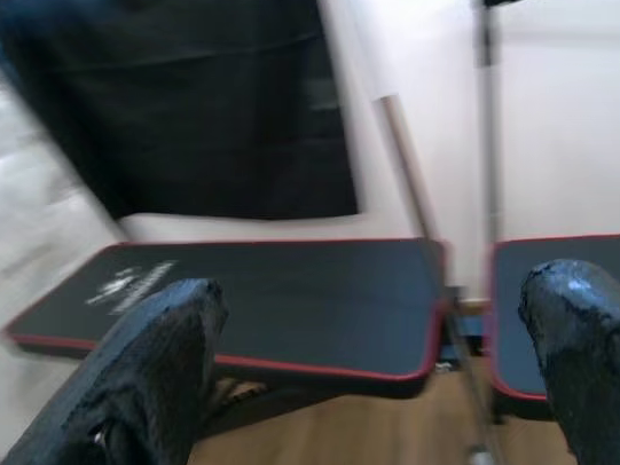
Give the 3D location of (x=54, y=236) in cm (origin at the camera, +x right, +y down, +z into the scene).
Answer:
(-53.3, 0.8, 98.6)

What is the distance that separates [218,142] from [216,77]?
0.446 feet

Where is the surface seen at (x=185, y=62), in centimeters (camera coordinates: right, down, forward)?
(-24.3, -33.2, 90.2)

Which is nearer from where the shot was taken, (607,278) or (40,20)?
(607,278)

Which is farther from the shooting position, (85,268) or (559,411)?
(85,268)

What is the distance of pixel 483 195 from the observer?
92.8 cm

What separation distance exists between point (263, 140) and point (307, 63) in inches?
7.17

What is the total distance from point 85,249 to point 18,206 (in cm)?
15.8

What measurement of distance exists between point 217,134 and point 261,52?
0.656 feet

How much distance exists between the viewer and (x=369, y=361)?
1.721 ft

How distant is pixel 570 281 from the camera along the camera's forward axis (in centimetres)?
8.6

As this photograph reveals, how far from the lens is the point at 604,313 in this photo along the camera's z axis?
0.07 meters

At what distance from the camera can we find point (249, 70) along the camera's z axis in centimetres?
87.7

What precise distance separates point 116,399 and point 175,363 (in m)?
0.01

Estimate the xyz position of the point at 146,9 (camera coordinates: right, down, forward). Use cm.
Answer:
(-30.8, -42.0, 86.9)

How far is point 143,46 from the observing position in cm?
90.8

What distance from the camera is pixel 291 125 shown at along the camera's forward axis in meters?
0.91

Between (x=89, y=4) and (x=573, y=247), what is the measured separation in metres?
0.95

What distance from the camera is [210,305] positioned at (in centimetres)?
9.8

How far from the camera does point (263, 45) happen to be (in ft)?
2.78

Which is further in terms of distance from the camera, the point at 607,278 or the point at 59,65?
the point at 59,65
